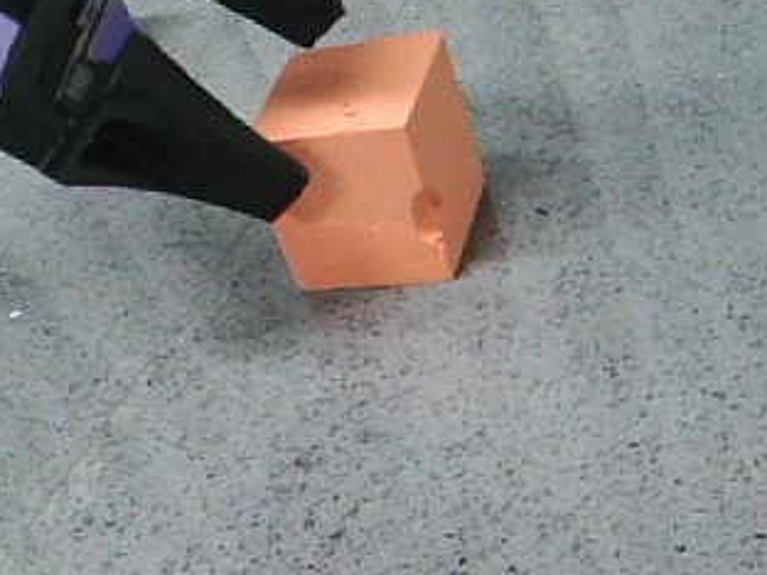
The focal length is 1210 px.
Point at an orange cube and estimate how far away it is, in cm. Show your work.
Position in the image: (372, 114)
Edge pixels: (351, 45), (394, 282)
Span in the image = √((394 - 351)² + (282 - 45)²) = 241 px
Physical span ≈ 8.2 cm
Depth = focal length · physical span / span in the image = 1210 · 8.2 / 241 = 41.2 cm
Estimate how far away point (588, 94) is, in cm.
48.2
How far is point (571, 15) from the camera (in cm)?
53.1
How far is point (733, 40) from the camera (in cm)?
48.2
